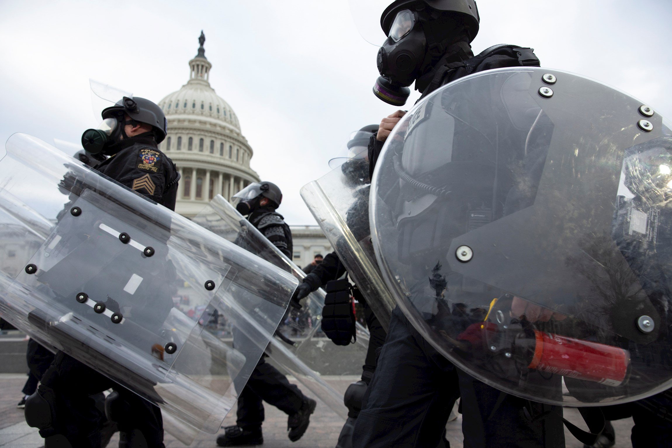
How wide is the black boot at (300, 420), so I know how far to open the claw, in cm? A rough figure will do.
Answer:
9
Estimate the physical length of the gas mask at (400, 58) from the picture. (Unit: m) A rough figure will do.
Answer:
0.28
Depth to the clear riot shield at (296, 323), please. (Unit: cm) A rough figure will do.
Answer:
293
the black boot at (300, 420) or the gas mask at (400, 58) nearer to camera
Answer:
gas mask
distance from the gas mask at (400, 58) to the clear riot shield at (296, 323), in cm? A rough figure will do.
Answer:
151
